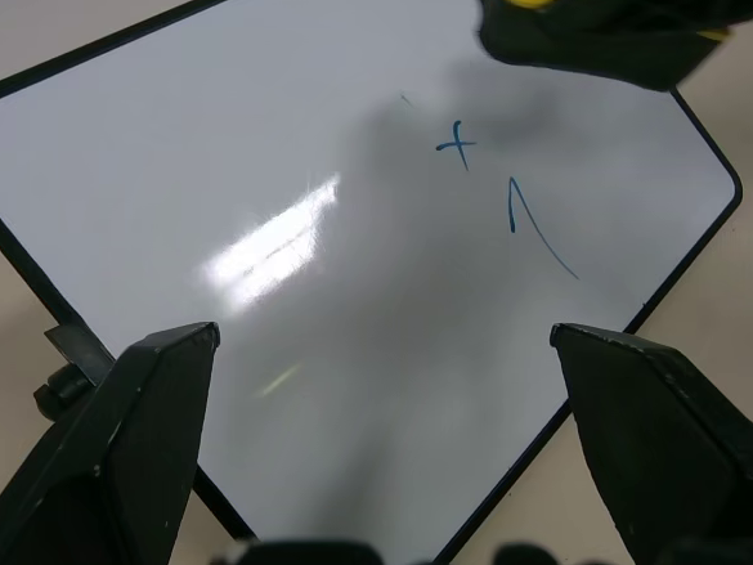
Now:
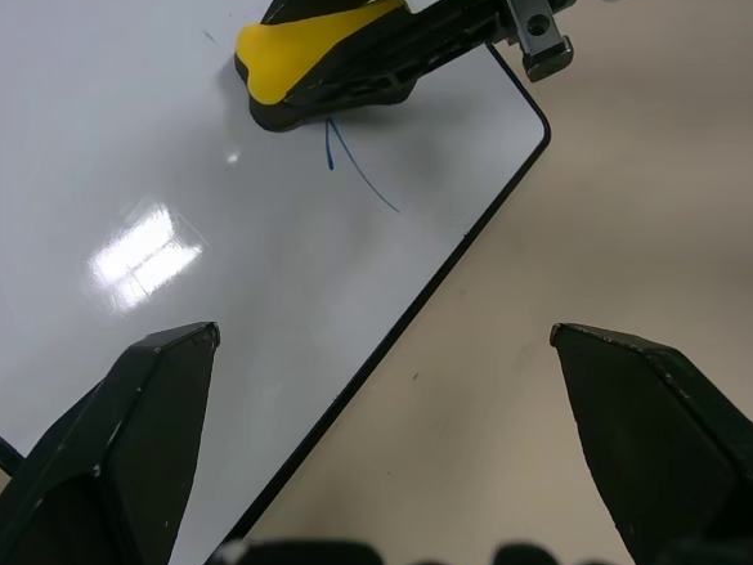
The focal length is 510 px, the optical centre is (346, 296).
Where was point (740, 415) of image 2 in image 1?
on the gripper
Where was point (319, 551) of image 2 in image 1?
on the gripper
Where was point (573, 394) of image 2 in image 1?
on the gripper
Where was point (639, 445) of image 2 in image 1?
on the gripper
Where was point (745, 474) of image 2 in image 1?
on the gripper
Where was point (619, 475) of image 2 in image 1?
on the gripper
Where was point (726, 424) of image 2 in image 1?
on the gripper
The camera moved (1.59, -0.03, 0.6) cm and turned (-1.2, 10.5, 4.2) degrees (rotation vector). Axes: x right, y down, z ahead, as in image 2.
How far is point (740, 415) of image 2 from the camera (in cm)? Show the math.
Match in image 1: it moves with the camera, so can't triangulate
Depth ≈ 6.5 cm
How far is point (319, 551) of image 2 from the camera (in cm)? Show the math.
Match in image 1: it moves with the camera, so can't triangulate
Depth ≈ 5.4 cm
